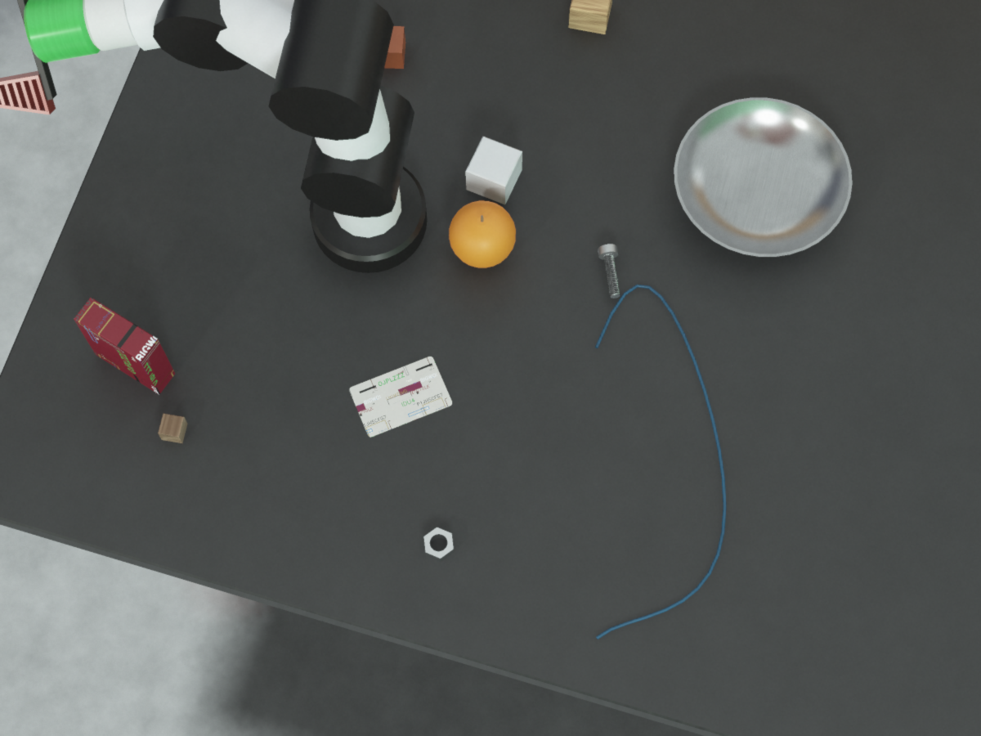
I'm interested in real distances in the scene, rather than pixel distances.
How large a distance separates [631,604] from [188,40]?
0.637m

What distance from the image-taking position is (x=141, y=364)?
156.4cm

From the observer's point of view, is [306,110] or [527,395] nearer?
[306,110]

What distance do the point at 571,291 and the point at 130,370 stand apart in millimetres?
429

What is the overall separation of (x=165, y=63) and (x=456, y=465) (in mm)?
528

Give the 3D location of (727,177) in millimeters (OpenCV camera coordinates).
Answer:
(237, -189, 1712)

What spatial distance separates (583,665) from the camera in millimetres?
1545

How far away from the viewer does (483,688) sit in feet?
7.389

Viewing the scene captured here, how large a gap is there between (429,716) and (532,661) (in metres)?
0.728

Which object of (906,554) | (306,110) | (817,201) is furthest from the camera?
(817,201)

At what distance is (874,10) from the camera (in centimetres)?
178.3

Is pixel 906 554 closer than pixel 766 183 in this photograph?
Yes

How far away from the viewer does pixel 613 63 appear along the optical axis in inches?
69.40

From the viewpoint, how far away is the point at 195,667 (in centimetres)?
226.4

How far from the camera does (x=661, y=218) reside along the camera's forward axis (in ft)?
5.580

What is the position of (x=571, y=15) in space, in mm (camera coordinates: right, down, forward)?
(83, -359, 1754)

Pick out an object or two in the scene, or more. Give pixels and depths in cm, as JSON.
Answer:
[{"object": "card", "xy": [400, 397], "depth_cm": 163.5}]

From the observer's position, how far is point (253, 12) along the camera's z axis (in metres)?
1.429
